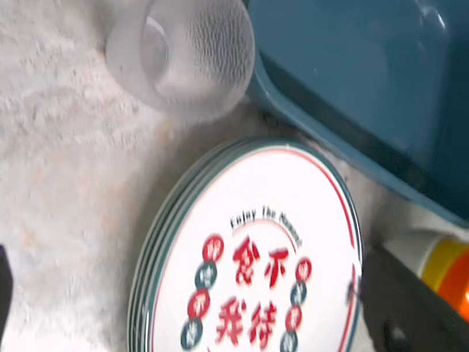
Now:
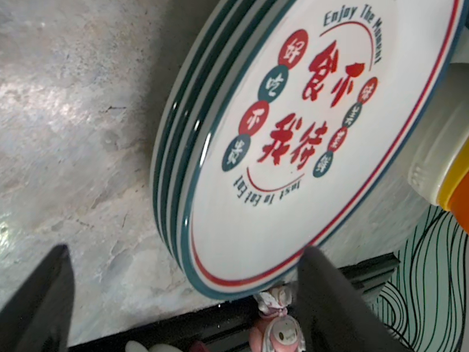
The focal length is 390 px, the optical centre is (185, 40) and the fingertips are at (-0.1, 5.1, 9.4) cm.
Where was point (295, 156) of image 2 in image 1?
[253, 336]
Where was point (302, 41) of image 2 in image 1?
[218, 241]
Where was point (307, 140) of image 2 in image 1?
[259, 320]
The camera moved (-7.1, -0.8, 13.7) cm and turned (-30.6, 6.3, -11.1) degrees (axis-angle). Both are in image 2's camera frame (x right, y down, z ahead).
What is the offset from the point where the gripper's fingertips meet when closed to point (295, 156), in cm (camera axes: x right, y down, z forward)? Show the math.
In image 1: (253, 336)
Lens distortion: small
Without the rotation = (253, 336) rotated by (30.6, -6.3, 11.1) degrees = (171, 87)
Disparity in x = 171 − 295 = -124 px
Pixels from centre = 171 − 185 = -14 px
Depth = (focal length × move right − pixels from centre × move ahead) ÷ disparity = (390 × (-7.1) − (-14) × 13.7) ÷ (-124) = (-2769 − (-191.8)) ÷ (-124) = -2577.2 ÷ (-124) = 20.8 cm
Right of the camera ≈ 5.9 cm
Down from the camera ≈ 5.7 cm
From the fingertips = (right, down, depth) − fingertips = (5.9, 5.7, 20.8) − (-0.1, 5.1, 9.4) = (6.0, 0.6, 11.4) cm
Between the fingers? no
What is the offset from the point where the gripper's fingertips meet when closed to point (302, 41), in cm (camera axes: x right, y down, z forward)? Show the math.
In image 1: (218, 241)
Lens distortion: small
Without the rotation = (218, 241) rotated by (30.6, -6.3, 11.1) degrees = (157, 17)
Disparity in x = 157 − 302 = -145 px
Pixels from centre = 157 − 185 = -28 px
Depth = (focal length × move right − pixels from centre × move ahead) ÷ disparity = (390 × (-7.1) − (-28) × 13.7) ÷ (-145) = (-2769 − (-383.6)) ÷ (-145) = -2385.4 ÷ (-145) = 16.5 cm
Right of the camera = (x − centre x) × depth ÷ focal length = (302 − 185) × 16.5 ÷ 390 = 5.0 cm
Down from the camera = (y − centre y) × depth ÷ focal length = (41 − 40) × 16.5 ÷ 390 = 0.0 cm
From the fingertips = (right, down, depth) − fingertips = (5.0, 0.0, 16.5) − (-0.1, 5.1, 9.4) = (5.1, -5.1, 7.1) cm
Between the fingers? no
